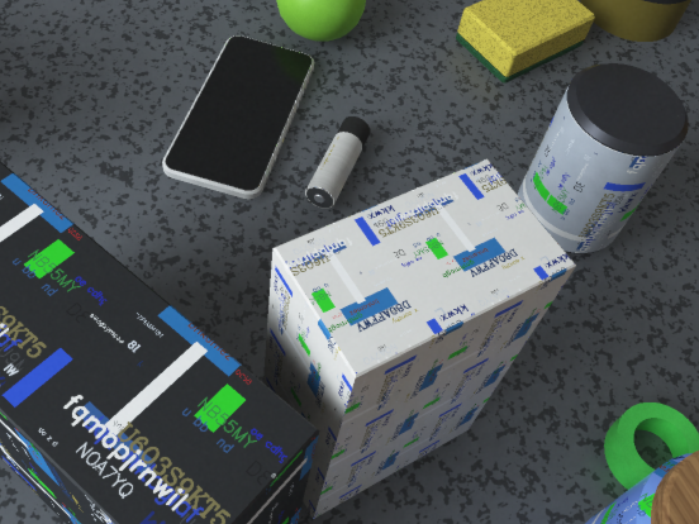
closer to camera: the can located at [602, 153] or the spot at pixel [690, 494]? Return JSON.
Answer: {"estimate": "spot at pixel [690, 494]"}
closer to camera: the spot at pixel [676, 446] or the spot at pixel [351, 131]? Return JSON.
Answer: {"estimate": "spot at pixel [676, 446]"}
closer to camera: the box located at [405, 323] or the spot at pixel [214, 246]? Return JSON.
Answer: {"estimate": "box located at [405, 323]"}
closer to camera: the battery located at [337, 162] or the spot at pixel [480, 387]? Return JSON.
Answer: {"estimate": "spot at pixel [480, 387]"}
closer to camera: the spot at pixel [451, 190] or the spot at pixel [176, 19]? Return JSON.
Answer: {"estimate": "spot at pixel [451, 190]"}
